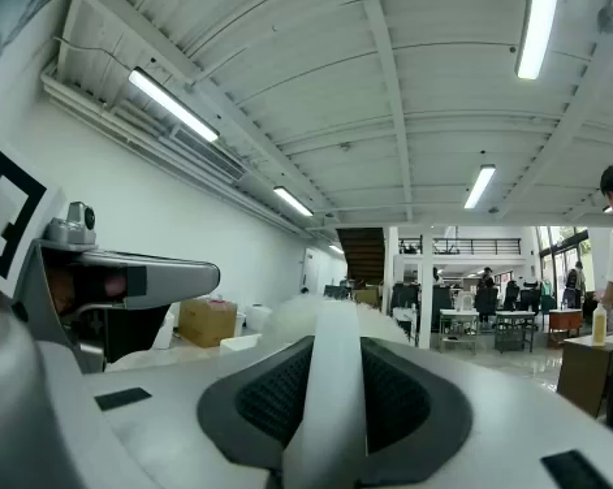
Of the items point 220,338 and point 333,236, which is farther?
point 333,236

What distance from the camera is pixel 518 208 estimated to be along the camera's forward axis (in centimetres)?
260.2

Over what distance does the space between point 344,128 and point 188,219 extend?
2910mm

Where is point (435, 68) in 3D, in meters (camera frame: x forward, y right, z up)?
(1.081, 1.007, 1.482)

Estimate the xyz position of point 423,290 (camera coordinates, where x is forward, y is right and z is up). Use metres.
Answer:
(3.495, 2.336, -0.953)

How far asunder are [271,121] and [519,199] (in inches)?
154.44

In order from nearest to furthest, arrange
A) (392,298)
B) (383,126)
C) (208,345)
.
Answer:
(383,126), (208,345), (392,298)

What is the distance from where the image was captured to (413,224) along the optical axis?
155.12 inches

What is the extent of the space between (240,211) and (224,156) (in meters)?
1.574

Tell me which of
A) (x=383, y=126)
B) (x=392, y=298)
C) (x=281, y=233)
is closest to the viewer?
(x=383, y=126)

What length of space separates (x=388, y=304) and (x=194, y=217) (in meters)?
4.328

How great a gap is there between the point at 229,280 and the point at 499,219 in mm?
5730

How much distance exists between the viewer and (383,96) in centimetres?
154.1

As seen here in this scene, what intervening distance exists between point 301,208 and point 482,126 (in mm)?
3126

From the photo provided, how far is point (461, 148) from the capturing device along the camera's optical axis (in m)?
1.841

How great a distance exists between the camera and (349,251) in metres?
5.657

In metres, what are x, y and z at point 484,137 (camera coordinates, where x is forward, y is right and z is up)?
(1.537, 1.994, 1.254)

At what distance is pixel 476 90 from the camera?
1089mm

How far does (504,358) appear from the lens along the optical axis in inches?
83.66

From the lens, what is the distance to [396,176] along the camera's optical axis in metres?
2.786

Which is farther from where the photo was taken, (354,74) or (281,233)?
(281,233)

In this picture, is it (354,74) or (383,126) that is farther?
(383,126)

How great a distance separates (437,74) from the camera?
112.8 cm
